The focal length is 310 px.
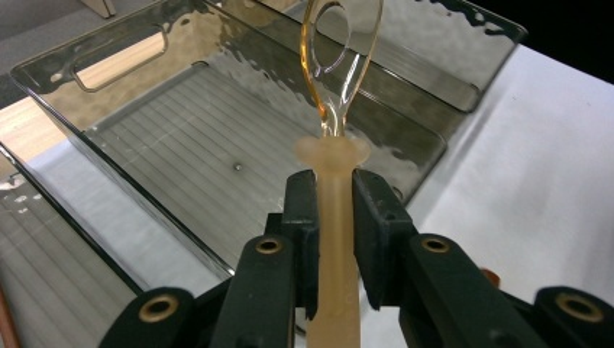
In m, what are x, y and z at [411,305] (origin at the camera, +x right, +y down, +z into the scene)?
(0.024, 0.030, 0.071)

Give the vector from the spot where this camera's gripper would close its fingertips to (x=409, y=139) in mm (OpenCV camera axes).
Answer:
(64, -31, 113)

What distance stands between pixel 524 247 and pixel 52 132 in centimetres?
41.1

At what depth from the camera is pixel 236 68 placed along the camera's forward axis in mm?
318

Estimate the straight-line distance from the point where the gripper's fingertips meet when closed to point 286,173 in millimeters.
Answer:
162

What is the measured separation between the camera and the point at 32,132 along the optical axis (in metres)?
0.266

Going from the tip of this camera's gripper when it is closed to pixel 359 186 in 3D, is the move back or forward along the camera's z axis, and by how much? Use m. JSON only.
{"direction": "back", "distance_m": 0.019}

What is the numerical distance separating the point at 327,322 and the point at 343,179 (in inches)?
1.62

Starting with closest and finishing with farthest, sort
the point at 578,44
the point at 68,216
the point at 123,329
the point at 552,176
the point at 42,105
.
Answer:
the point at 123,329
the point at 42,105
the point at 68,216
the point at 552,176
the point at 578,44

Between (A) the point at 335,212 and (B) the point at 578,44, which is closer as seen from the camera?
(A) the point at 335,212

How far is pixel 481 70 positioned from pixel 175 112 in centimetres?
32.1

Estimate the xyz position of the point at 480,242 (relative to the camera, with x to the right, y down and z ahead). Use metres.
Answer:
(0.143, 0.057, 0.255)

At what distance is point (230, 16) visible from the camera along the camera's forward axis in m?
0.275

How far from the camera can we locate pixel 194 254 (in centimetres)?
22.5

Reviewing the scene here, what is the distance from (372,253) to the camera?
0.256 ft

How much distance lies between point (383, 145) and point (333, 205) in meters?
0.163

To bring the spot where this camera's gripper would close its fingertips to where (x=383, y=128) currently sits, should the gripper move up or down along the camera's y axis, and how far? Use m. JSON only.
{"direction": "up", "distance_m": 0.041}

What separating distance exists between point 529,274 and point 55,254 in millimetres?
353

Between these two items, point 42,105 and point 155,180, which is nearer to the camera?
point 42,105

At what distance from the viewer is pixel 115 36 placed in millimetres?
260

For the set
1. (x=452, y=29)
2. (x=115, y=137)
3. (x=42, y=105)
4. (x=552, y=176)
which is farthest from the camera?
(x=452, y=29)

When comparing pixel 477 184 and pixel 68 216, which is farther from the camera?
pixel 477 184

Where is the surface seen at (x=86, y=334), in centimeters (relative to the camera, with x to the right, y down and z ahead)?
(-13.7, 10.0, 19.4)

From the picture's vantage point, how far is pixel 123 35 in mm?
266

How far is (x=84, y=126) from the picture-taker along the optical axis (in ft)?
0.902

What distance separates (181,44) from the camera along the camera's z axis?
1.025 feet

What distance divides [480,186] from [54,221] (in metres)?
0.351
